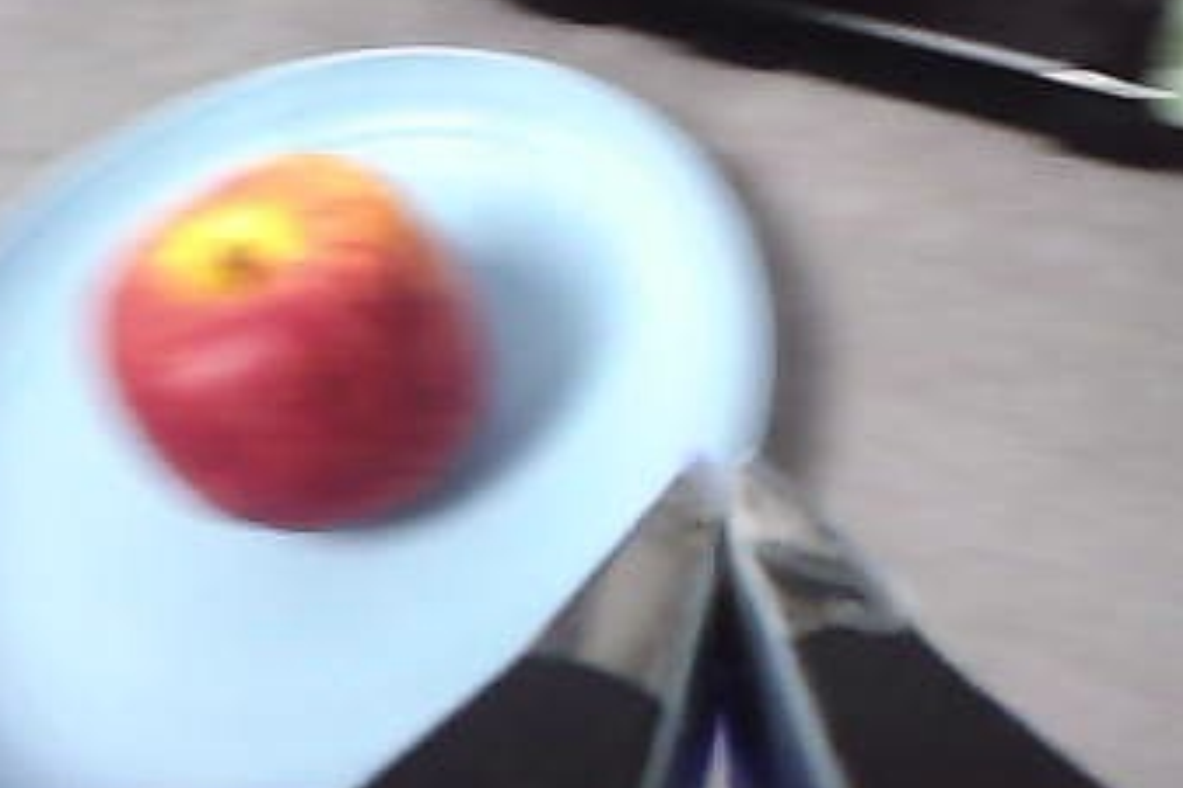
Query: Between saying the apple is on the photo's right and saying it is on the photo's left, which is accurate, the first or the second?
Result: the second
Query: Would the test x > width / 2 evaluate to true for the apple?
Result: no
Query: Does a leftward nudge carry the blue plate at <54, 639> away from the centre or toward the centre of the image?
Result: away from the centre
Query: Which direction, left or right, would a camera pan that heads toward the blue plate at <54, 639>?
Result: left
